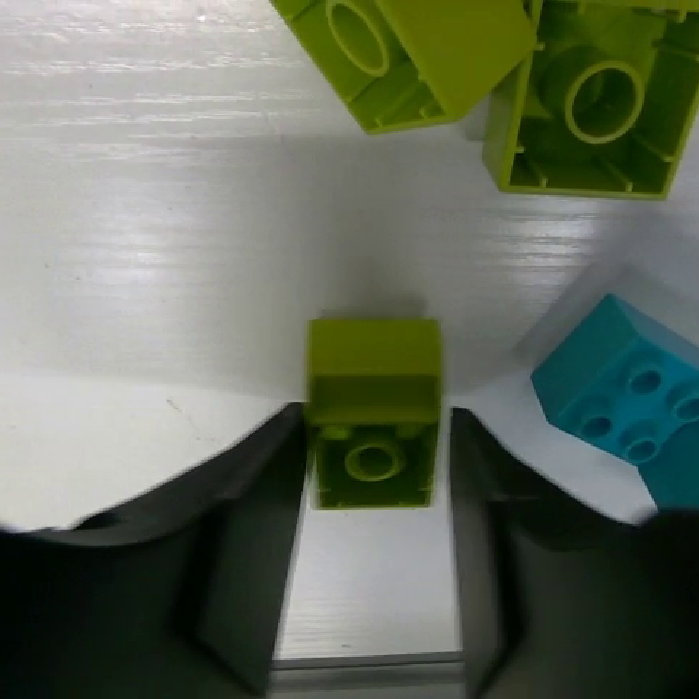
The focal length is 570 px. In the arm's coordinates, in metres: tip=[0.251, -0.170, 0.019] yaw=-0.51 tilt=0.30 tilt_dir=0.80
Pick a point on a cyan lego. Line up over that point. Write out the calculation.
Cyan lego: pixel (622, 385)
Where the gripper would land: (371, 418)
Offset right in the image ≈ 0.059 m
Offset up in the image ≈ 0.017 m
Image right, in the arm's axes = (cos(yaw), sin(yaw)) = (cos(-0.51), sin(-0.51)) = (0.873, -0.488)
Image up, in the arm's axes = (-sin(yaw), cos(yaw)) = (0.488, 0.873)
Move = offset right × image right + offset up × image up = 0.059 × (0.873, -0.488) + 0.017 × (0.488, 0.873) = (0.060, -0.014) m
Target = tip + move = (0.251, -0.170) + (0.060, -0.014) = (0.311, -0.184) m
Distance to move = √(0.060² + (-0.014)²) = 0.062 m
Lined up before moving (within 0.02 m)? 0.062 ≥ 0.02, so no
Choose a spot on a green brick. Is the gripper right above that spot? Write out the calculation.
Green brick: pixel (590, 120)
Where the gripper would land: (371, 418)
Offset right in the image ≈ 0.040 m
Offset up in the image ≈ 0.076 m
Image right, in the arm's axes = (cos(yaw), sin(yaw)) = (cos(-0.51), sin(-0.51)) = (0.873, -0.488)
Image up, in the arm's axes = (-sin(yaw), cos(yaw)) = (0.488, 0.873)
Move = offset right × image right + offset up × image up = 0.040 × (0.873, -0.488) + 0.076 × (0.488, 0.873) = (0.072, 0.047) m
Target = tip + move = (0.251, -0.170) + (0.072, 0.047) = (0.323, -0.123) m
Distance to move = √(0.072² + 0.047²) = 0.086 m
Lined up (within 0.02 m)? 0.086 ≥ 0.02, so no
